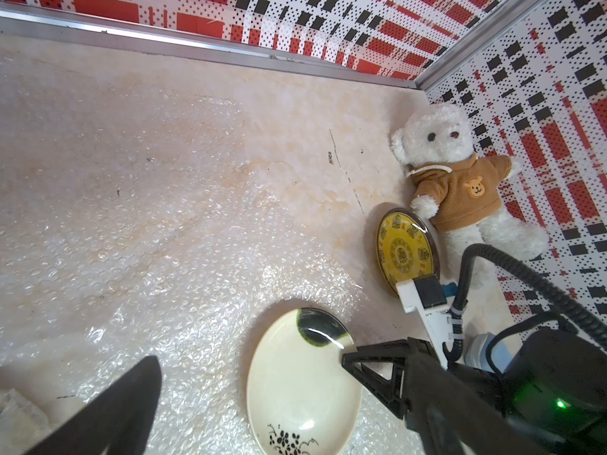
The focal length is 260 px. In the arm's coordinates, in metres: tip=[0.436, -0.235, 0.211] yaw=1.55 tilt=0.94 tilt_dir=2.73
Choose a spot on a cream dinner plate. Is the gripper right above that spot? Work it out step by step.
Cream dinner plate: at (304, 382)
Spot straight below the gripper: (194, 346)
Gap right in the image ≈ 0.130 m
Gap up in the image ≈ -0.038 m
Image right, in the arm's axes = (cos(yaw), sin(yaw)) = (cos(1.55), sin(1.55)) = (0.021, 1.000)
Image up, in the arm's axes = (-sin(yaw), cos(yaw)) = (-1.000, 0.021)
Move = gap right × image right + gap up × image up = 0.130 × (0.021, 1.000) + (-0.038) × (-1.000, 0.021) = (0.041, 0.129) m
Target = tip + move = (0.436, -0.235) + (0.041, 0.129) = (0.477, -0.106) m
Distance to move = √(0.041² + 0.129²) = 0.135 m
Lined up (within 0.02 m)? 0.135 ≥ 0.02, so no
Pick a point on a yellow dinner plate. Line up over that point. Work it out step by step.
Yellow dinner plate: at (404, 245)
Spot straight below the gripper: (194, 346)
Gap right in the image ≈ 0.330 m
Gap up in the image ≈ 0.144 m
Image right, in the arm's axes = (cos(yaw), sin(yaw)) = (cos(1.55), sin(1.55)) = (0.021, 1.000)
Image up, in the arm's axes = (-sin(yaw), cos(yaw)) = (-1.000, 0.021)
Move = gap right × image right + gap up × image up = 0.330 × (0.021, 1.000) + 0.144 × (-1.000, 0.021) = (-0.137, 0.333) m
Target = tip + move = (0.436, -0.235) + (-0.137, 0.333) = (0.299, 0.098) m
Distance to move = √((-0.137)² + 0.333²) = 0.360 m
Lined up to begin with (within 0.02 m)? 0.360 ≥ 0.02, so no
